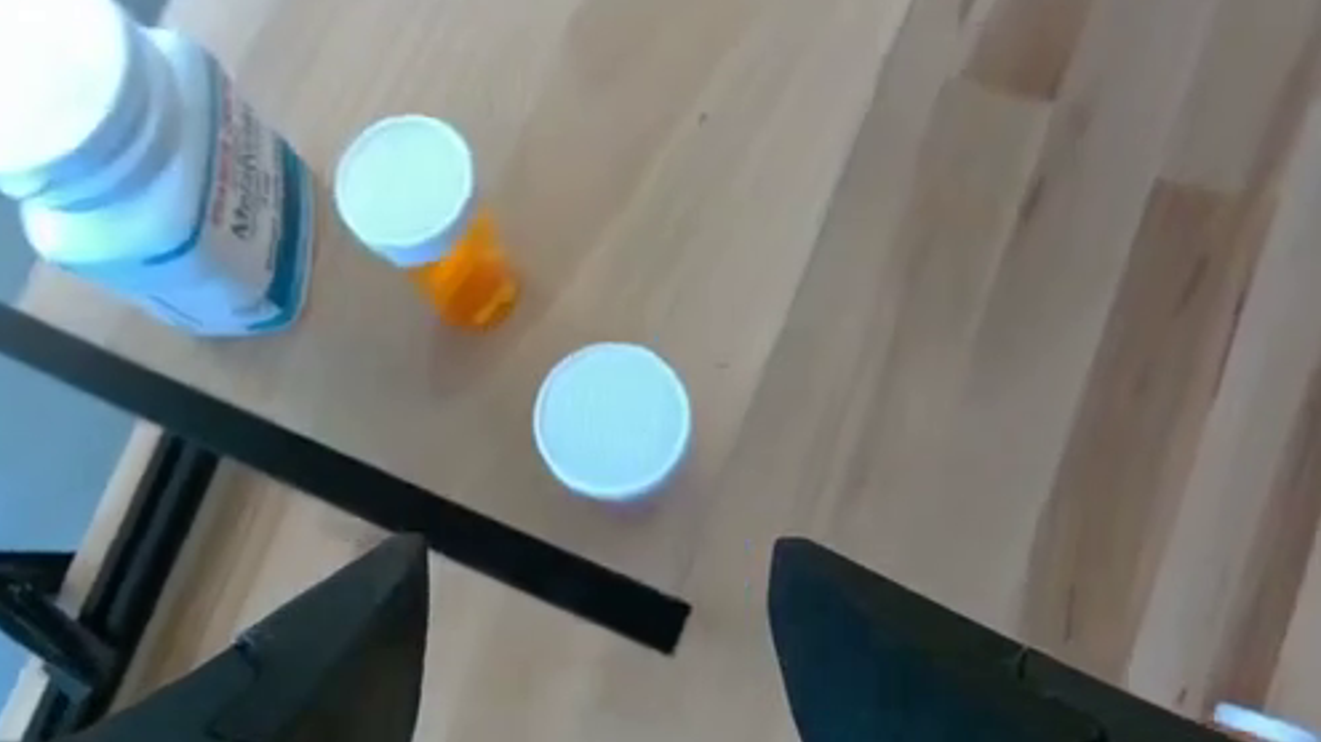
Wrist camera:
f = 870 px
Question: If the photo is rotated 180 degrees, on which side of the orange vial does the round white cap located at (612, 420) appear, right or left?
Answer: left

Question: True or false: from the camera, it is false that the orange vial is right of the round white cap located at (612, 420)?
Answer: true

Question: To tow the white bottle located at (89, 113) toward the nearer side edge of the picture, do you pull it left?
Answer: yes

Question: If objects were handed over in order from the top of the image to the bottom, which of the orange vial or the round white cap located at (612, 420) would be handed over last?
Answer: the round white cap

